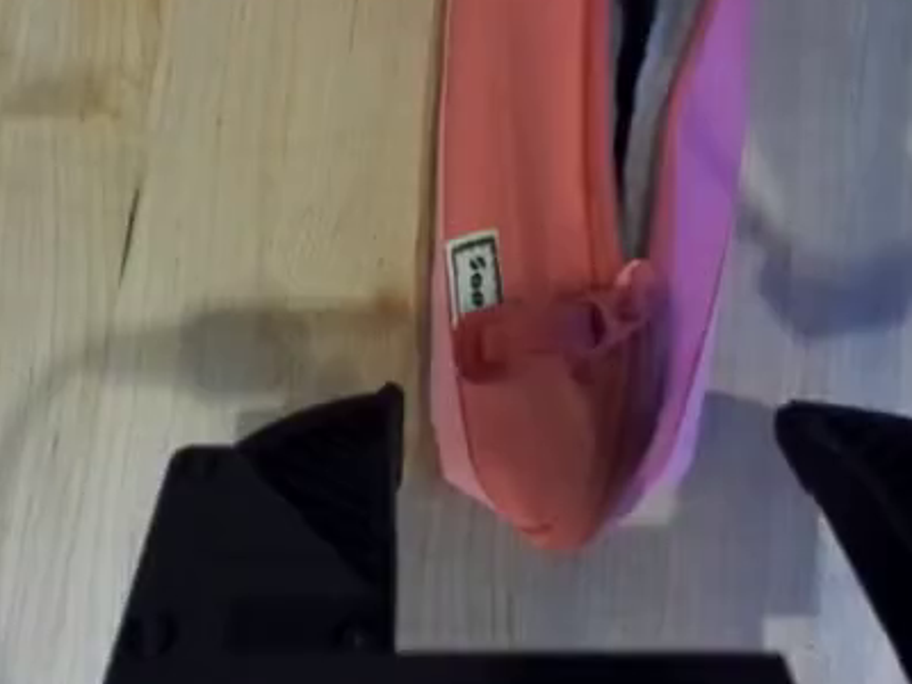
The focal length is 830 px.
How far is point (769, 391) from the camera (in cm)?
26.4
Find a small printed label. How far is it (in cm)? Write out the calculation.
Location: (475, 286)
Endpoints: (471, 235), (478, 309)
Size in pixels = sqrt((478 - 471)**2 + (309 - 235)**2) = 74 px
Real size ~ 1.9 cm
Depth = focal length * real size / size in pixels = 830 * 1.9 / 74 = 21.3 cm
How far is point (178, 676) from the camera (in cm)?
8.7
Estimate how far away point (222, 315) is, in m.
0.260
